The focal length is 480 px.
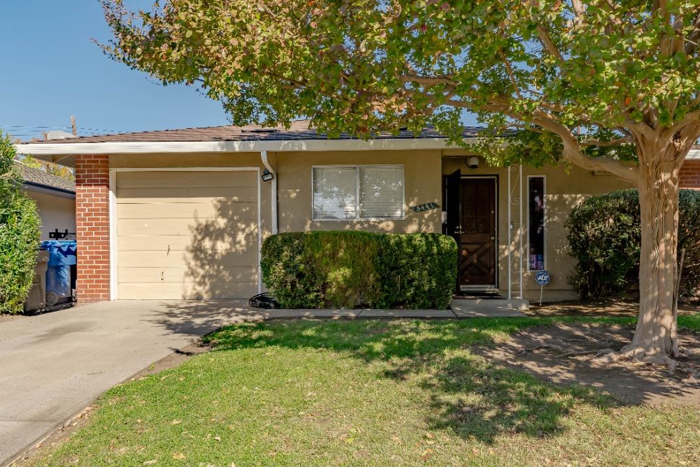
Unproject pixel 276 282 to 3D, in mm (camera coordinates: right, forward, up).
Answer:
(-1131, 7571, -758)

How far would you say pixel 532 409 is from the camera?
135 inches

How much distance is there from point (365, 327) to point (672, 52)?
170 inches

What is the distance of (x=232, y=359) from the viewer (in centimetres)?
484

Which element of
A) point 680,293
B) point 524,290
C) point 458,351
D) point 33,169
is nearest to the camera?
point 458,351

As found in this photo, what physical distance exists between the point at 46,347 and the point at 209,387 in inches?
109

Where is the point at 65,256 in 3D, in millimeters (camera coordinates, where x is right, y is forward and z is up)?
(-5374, 9429, -425)

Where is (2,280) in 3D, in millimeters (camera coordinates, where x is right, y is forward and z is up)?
(-4914, 7091, -662)

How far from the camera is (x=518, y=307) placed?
7574mm

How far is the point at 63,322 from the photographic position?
7.15 meters

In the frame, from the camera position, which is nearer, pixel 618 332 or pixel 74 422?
pixel 74 422

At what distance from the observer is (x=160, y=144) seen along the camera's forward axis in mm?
8590

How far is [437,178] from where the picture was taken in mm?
8561

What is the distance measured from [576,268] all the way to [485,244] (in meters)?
1.68

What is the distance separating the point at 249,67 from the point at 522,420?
148 inches

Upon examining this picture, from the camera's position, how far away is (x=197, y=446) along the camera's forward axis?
3031mm

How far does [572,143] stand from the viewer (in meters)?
4.76

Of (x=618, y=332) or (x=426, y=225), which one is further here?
(x=426, y=225)

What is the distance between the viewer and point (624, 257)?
7.44 metres

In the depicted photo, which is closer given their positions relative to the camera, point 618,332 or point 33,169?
point 618,332

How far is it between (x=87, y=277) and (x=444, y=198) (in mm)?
6824

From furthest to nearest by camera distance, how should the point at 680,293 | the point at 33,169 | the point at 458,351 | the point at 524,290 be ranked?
the point at 33,169, the point at 524,290, the point at 680,293, the point at 458,351

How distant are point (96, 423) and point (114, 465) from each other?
2.35 ft
